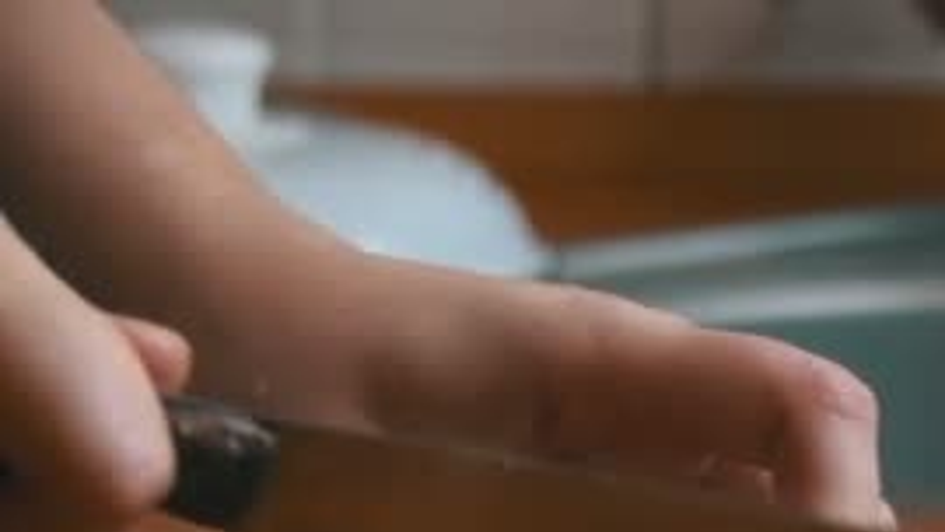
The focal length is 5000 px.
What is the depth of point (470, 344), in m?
1.100
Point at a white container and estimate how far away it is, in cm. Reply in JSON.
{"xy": [348, 162], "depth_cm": 160.6}
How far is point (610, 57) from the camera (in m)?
1.900
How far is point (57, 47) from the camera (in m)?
1.114
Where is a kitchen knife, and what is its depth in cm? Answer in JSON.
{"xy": [502, 526], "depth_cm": 97.5}
